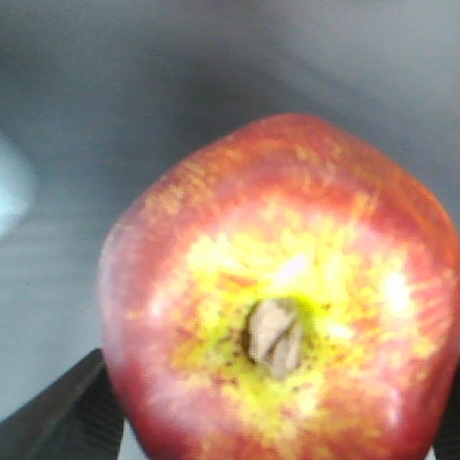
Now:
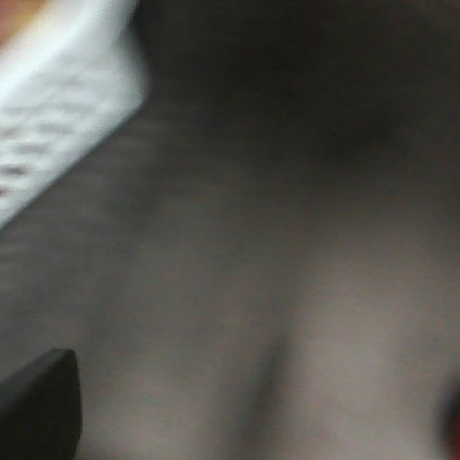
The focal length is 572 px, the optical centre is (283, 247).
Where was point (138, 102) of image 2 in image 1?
[24, 211]
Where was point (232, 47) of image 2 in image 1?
[129, 146]
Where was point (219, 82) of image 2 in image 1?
[116, 184]
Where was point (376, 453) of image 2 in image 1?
out of view
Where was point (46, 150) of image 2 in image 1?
out of view
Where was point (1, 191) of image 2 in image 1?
out of view
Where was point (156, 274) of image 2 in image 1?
hidden
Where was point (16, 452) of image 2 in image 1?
on the gripper
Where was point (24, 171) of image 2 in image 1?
out of view
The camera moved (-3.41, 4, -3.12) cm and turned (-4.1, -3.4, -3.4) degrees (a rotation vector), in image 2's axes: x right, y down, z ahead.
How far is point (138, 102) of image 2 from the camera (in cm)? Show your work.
Match in image 1: (24, 211)
Lens distortion: small
With the camera's turn undone = (24, 211) rotated by (4.1, 3.4, 3.4) degrees = (66, 157)
Disparity in x = 66 - 138 = -72 px
Pixels from centre = 66 - 283 = -217 px
Depth = (focal length * move right - pixels from centre * move ahead) / disparity = (572 * (-3.41) - (-217) * (-3.12)) / (-72) = (-1950.52 - 677.04) / (-72) = -2627.56 / (-72) = 36.5 cm
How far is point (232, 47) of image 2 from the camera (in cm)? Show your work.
Match in image 1: (129, 146)
Lens distortion: small
With the camera's turn undone = (129, 146) rotated by (4.1, 3.4, 3.4) degrees = (170, 97)
Disparity in x = 170 - 232 = -62 px
Pixels from centre = 170 - 283 = -113 px
Depth = (focal length * move right - pixels from centre * move ahead) / disparity = (572 * (-3.41) - (-113) * (-3.12)) / (-62) = (-1950.52 - 352.56) / (-62) = -2303.08 / (-62) = 37.1 cm
